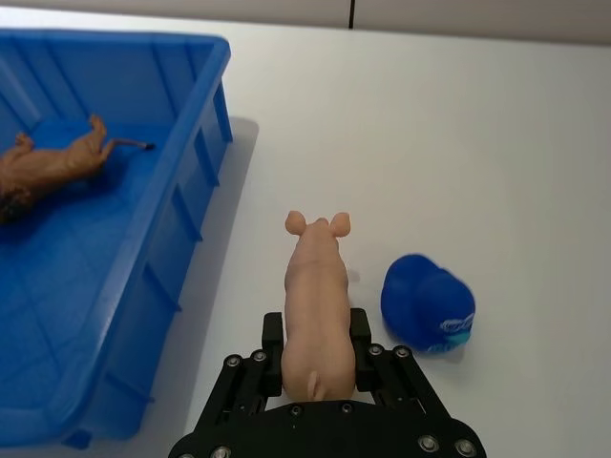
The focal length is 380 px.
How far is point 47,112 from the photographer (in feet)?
0.95

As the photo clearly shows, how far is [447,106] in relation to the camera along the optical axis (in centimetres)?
31.2

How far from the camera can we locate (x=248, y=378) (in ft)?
0.46

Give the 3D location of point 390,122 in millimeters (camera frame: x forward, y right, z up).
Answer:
(302, 70, 86)

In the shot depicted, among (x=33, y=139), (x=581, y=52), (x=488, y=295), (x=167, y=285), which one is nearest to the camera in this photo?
(x=167, y=285)

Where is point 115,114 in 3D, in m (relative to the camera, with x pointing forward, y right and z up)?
(0.292, -0.148, 0.090)

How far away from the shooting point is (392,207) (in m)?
0.25

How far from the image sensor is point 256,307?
20.9cm

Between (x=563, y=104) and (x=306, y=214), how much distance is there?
0.24 meters

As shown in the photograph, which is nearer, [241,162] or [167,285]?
[167,285]

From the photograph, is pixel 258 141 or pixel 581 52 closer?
pixel 258 141

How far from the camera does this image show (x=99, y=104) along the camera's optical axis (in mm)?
285

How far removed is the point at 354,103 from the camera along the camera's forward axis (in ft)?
1.04

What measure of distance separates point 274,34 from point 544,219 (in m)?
0.30

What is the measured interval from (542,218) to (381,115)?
141 mm

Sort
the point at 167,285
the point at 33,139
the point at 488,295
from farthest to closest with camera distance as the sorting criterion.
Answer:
the point at 33,139 → the point at 488,295 → the point at 167,285

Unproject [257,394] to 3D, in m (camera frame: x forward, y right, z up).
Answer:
(0.132, -0.016, -0.058)

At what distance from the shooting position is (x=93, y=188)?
0.26 metres

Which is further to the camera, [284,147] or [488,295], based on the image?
[284,147]

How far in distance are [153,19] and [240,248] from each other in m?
0.32

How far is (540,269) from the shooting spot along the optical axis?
0.22 metres

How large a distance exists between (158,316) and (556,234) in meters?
0.24
